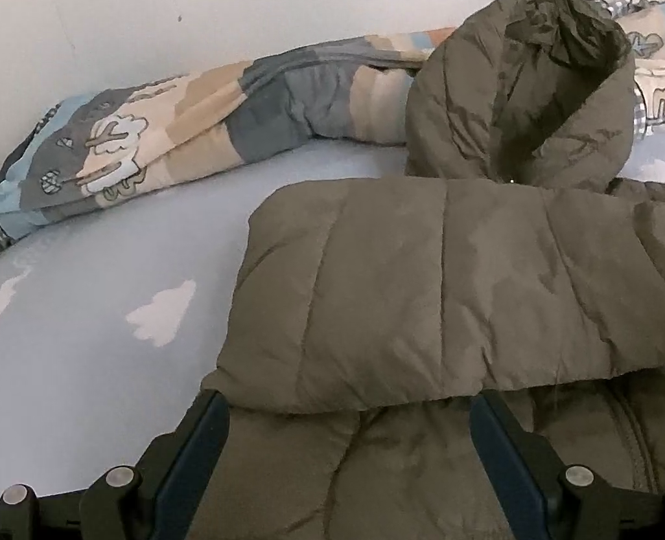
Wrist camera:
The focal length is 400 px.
[request] Looking at this photo, is the rolled patterned blanket @ (172, 129) or the olive-brown quilted hooded jacket @ (419, 492) farther from where the picture was taken?
[reply] rolled patterned blanket
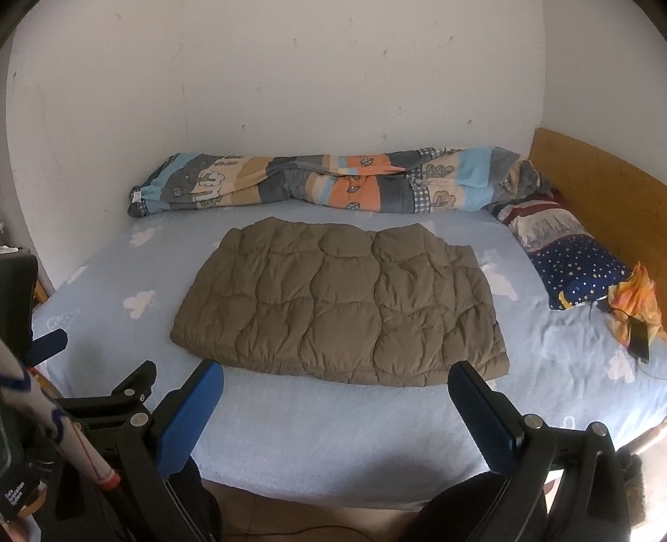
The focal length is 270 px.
[request] Looking at this photo, is the bed @ (341, 425) or pixel (490, 247) farther from where the picture was taken?
[reply] pixel (490, 247)
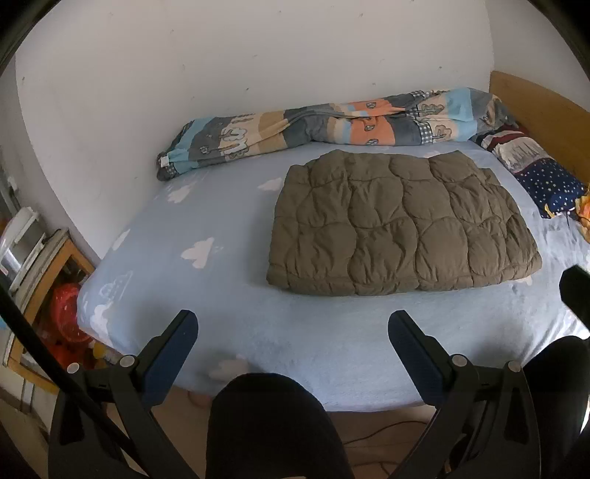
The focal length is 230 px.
[request] Looking at this photo, is the brown quilted jacket @ (402, 225) or the light blue bed @ (221, 302) farther from where the picture was taken?
[reply] light blue bed
